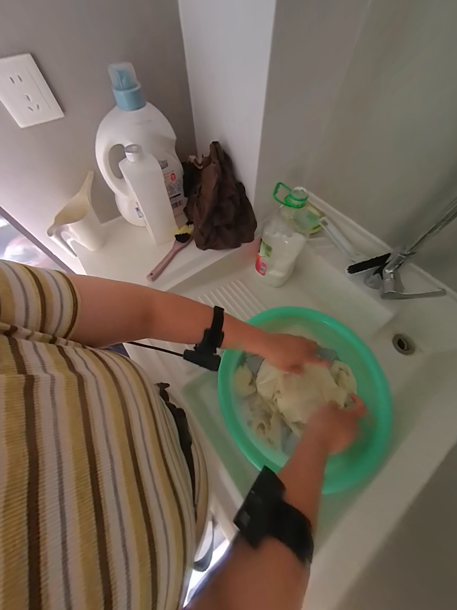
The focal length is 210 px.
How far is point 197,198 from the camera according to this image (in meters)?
0.579

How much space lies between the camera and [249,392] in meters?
0.477

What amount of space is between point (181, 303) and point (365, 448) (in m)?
0.428

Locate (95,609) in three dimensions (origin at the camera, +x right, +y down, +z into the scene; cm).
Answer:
(-8.0, 18.4, 12.6)

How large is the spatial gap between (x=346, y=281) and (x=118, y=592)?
651 mm

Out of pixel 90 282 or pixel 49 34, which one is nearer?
pixel 90 282

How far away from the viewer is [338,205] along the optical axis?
624mm

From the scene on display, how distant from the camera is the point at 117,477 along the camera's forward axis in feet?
0.563

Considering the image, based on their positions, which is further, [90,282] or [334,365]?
[334,365]

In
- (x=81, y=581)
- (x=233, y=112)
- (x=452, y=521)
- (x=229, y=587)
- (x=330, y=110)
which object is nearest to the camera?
(x=81, y=581)

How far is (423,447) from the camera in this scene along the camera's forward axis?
40.0cm

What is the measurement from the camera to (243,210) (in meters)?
0.571

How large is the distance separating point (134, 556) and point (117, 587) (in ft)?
0.051

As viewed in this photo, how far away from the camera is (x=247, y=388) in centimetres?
47.8

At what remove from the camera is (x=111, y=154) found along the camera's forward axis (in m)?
0.480

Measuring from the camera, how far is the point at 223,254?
2.012ft

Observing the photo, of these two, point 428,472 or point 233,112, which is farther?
point 233,112

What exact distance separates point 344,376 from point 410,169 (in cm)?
55.1

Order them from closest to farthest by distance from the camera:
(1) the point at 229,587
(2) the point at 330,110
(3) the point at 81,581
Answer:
(3) the point at 81,581
(1) the point at 229,587
(2) the point at 330,110

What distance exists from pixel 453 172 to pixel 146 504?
840mm

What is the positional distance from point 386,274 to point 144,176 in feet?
1.977

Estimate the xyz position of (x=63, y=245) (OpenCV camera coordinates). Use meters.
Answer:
(-0.405, -0.146, 0.512)

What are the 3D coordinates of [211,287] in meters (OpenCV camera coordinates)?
(-0.051, -0.053, 0.627)
